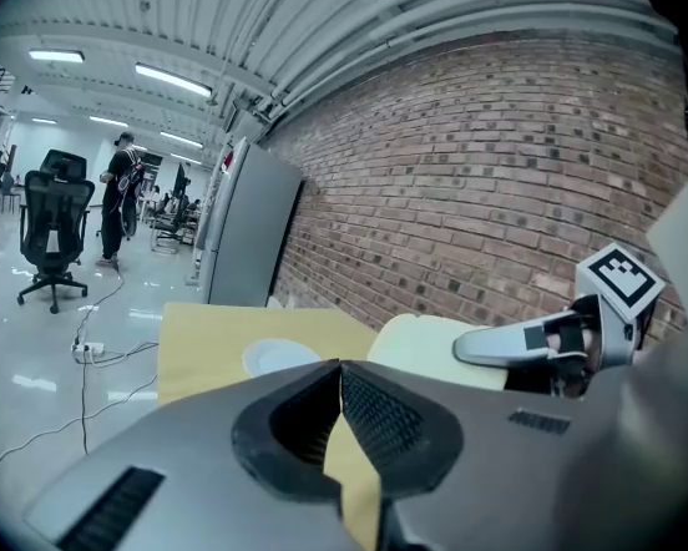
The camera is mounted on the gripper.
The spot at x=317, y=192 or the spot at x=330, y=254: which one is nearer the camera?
the spot at x=330, y=254
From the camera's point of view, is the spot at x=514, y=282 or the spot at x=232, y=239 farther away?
the spot at x=232, y=239
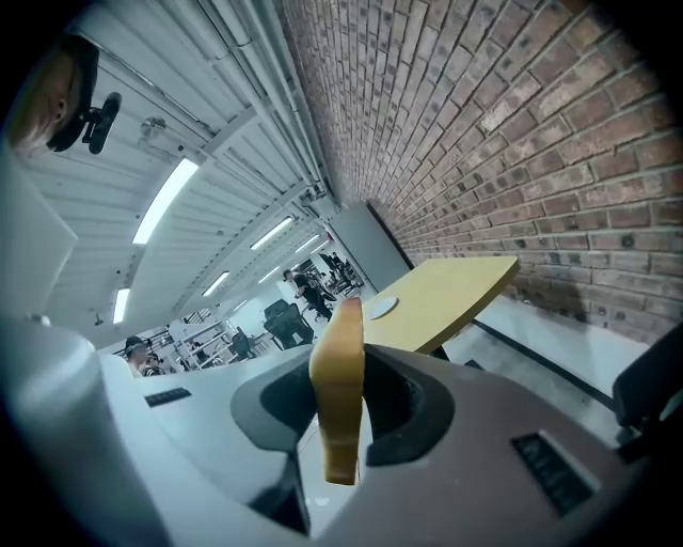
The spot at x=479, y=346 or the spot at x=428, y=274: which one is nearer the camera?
the spot at x=428, y=274
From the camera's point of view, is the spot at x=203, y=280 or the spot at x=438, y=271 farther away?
the spot at x=203, y=280
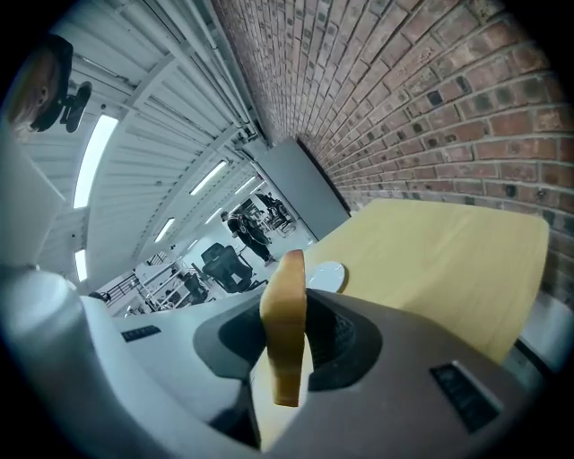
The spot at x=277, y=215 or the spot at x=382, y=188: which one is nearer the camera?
the spot at x=382, y=188
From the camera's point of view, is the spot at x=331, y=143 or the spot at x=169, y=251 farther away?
the spot at x=169, y=251
